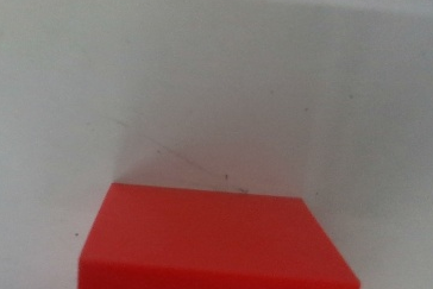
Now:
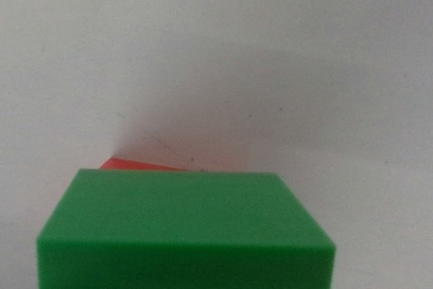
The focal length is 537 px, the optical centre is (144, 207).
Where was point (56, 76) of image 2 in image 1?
[24, 75]
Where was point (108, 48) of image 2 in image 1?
[95, 27]
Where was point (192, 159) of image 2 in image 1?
[226, 176]
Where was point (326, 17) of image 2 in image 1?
out of view
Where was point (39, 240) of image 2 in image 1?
moved
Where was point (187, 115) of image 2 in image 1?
[216, 116]
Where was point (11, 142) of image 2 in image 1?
out of view
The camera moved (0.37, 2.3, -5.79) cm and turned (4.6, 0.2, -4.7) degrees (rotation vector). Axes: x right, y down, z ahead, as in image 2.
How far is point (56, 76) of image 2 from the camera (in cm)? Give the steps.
Match in image 1: (24, 75)
Lens distortion: small
Corrected for the turn = (24, 75) rotated by (-4.6, -0.2, 4.7) degrees = (33, 111)
Disparity in y = 111 − 76 = 35 px
Pixels from centre = 111 − 207 = -96 px
Depth = (focal length × move down − pixels from centre × move ahead) / disparity = (537 × 2.3 − (-96) × (-5.79)) / 35 = (1235.1 − 555.84) / 35 = 679.26 / 35 = 19.4 cm
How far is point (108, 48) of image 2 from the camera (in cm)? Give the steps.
Match in image 1: (95, 27)
Lens distortion: small
Corrected for the turn = (95, 27) rotated by (-4.6, -0.2, 4.7) degrees = (107, 70)
Disparity in y = 70 − 48 = 22 px
Pixels from centre = 70 − 207 = -137 px
Depth = (focal length × move down − pixels from centre × move ahead) / disparity = (537 × 2.3 − (-137) × (-5.79)) / 22 = (1235.1 − 793.23) / 22 = 441.87 / 22 = 20.1 cm
